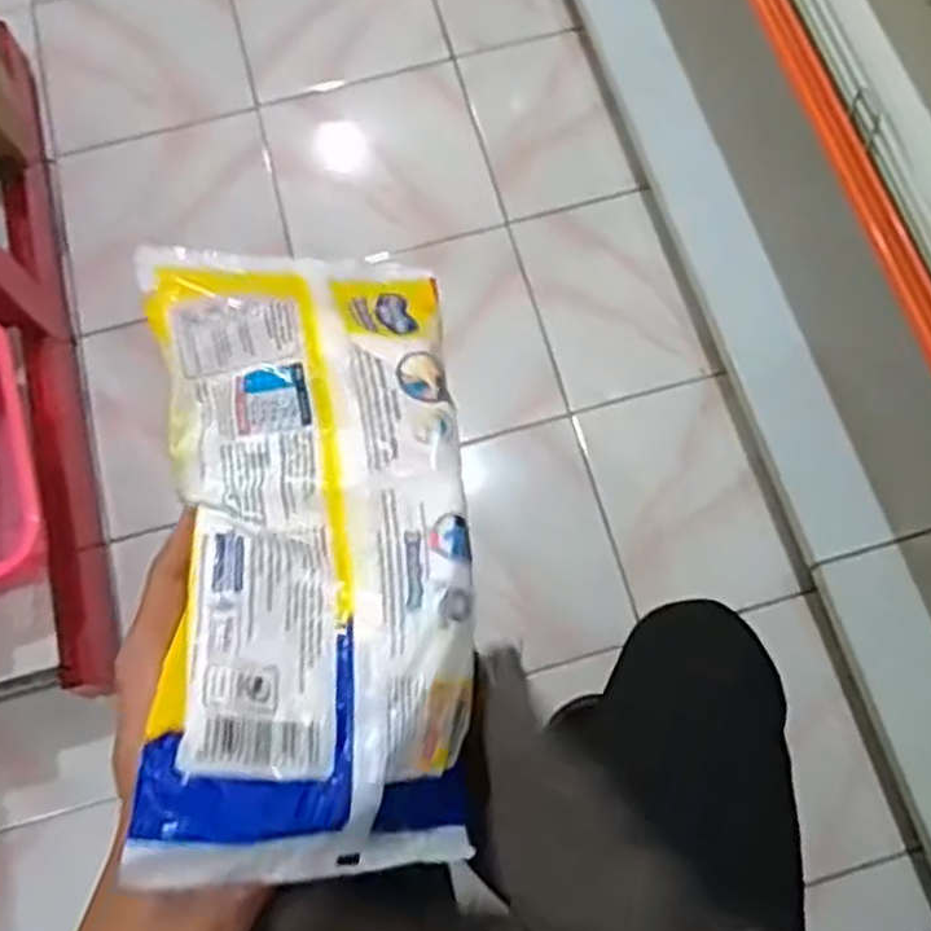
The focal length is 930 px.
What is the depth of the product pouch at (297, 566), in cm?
40.6
